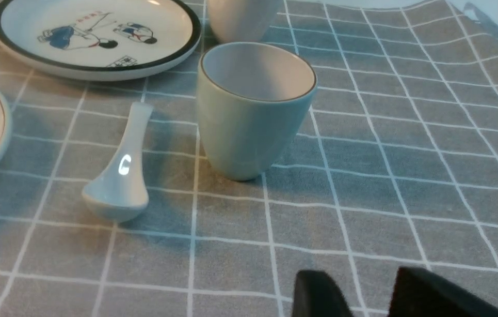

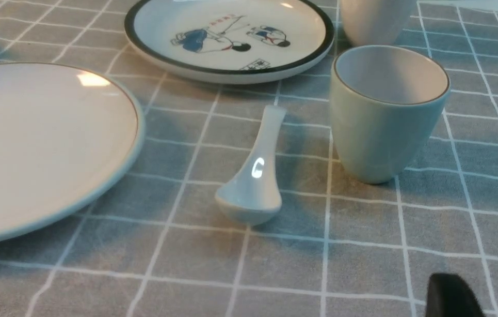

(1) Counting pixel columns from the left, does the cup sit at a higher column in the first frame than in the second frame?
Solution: no
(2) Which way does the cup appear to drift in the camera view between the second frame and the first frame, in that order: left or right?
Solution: left
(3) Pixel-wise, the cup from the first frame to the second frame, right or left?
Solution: right
